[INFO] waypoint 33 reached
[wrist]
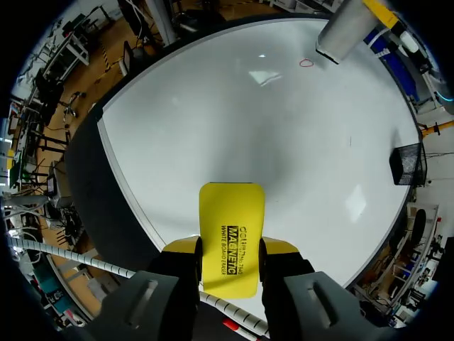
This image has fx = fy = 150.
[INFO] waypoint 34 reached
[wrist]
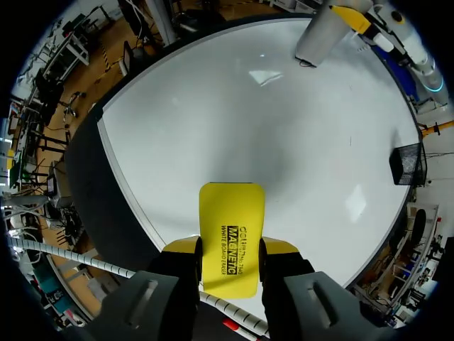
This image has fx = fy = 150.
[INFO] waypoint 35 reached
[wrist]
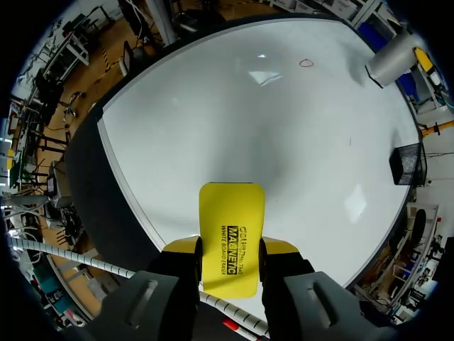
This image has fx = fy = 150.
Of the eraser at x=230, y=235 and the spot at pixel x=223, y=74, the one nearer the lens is the eraser at x=230, y=235.
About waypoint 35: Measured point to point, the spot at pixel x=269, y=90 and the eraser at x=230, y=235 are 0.198 meters apart.
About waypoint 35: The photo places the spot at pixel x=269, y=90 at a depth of 0.191 meters.
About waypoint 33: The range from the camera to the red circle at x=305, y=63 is 0.195 meters.
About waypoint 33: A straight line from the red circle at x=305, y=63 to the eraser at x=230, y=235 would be 0.300 meters long.
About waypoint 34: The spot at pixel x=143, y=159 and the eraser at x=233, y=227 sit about 0.159 meters from each other.
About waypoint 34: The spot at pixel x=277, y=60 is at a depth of 0.194 meters.
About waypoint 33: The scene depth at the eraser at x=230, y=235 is 0.106 meters.
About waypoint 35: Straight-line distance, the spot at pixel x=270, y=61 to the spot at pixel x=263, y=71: 0.031 meters.
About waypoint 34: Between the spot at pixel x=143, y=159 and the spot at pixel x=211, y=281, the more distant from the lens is the spot at pixel x=143, y=159.
